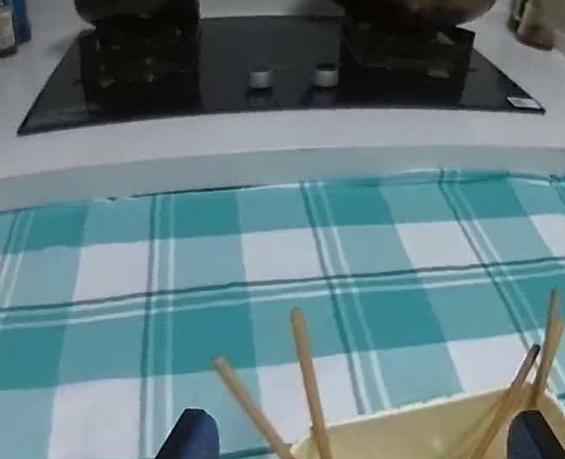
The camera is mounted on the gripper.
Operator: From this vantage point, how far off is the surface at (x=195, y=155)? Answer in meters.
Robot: 0.584 meters
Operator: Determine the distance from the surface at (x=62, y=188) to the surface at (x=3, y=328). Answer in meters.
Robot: 0.188 meters
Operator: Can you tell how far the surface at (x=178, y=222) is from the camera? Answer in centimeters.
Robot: 56.9 centimeters
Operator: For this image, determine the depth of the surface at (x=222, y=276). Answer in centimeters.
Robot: 50.8 centimeters
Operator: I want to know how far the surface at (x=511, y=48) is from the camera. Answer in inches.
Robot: 38.1 inches
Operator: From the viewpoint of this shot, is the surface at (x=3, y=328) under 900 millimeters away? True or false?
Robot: true
